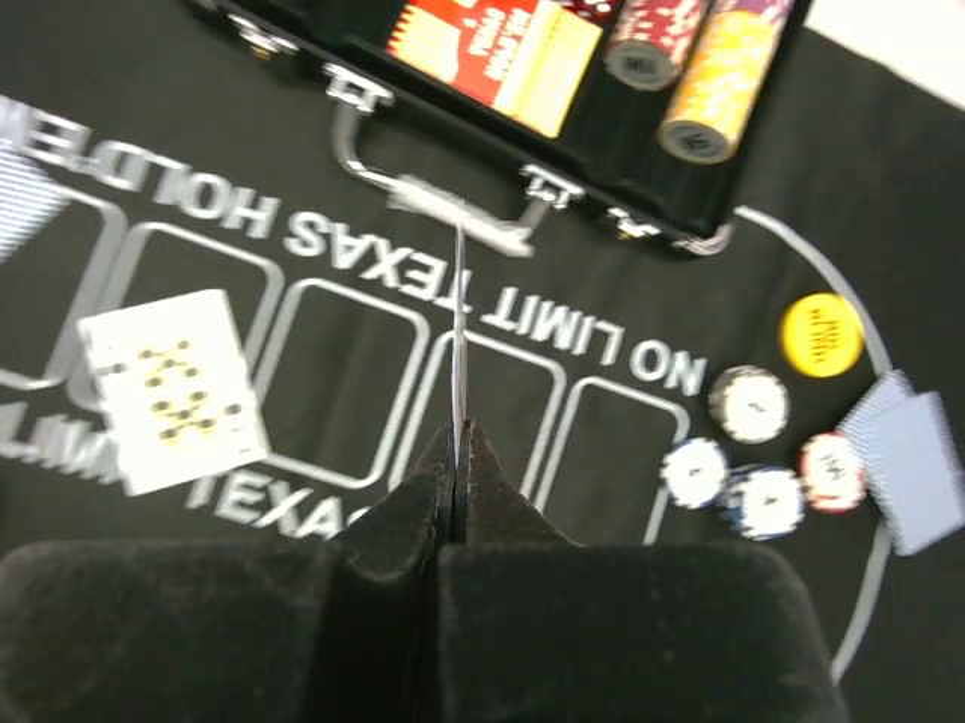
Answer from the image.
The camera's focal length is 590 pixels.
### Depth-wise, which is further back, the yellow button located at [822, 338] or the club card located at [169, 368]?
the yellow button

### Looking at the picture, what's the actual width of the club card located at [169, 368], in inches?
approx. 2.7 in

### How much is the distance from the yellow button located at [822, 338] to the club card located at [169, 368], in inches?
approx. 14.3 in

